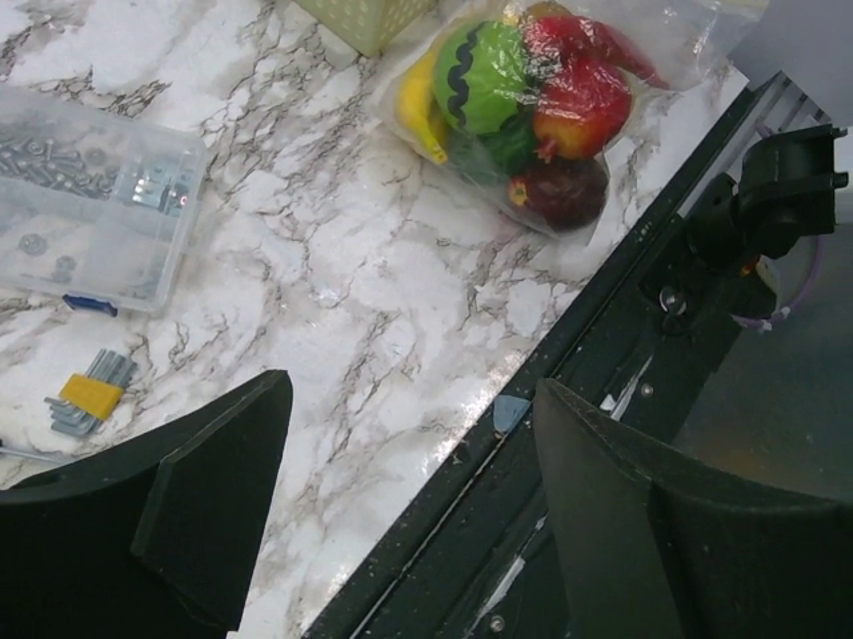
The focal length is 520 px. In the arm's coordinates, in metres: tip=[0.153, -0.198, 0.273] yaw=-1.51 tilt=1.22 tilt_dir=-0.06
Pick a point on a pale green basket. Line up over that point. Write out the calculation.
Pale green basket: at (365, 25)
Where the gripper would land: (320, 459)
Error right in the image ≈ 0.012 m
Error up in the image ≈ 0.362 m
Image right, in the arm's axes = (cos(yaw), sin(yaw)) = (cos(-1.51), sin(-1.51)) = (0.061, -0.998)
Image up, in the arm's axes = (-sin(yaw), cos(yaw)) = (0.998, 0.061)
Move = error right × image right + error up × image up = 0.012 × (0.061, -0.998) + 0.362 × (0.998, 0.061) = (0.362, 0.010) m
Goal = tip + move = (0.153, -0.198) + (0.362, 0.010) = (0.515, -0.188) m
Distance to move = √(0.362² + 0.010²) = 0.362 m
Lined up before moving (within 0.02 m)? 0.362 ≥ 0.02, so no
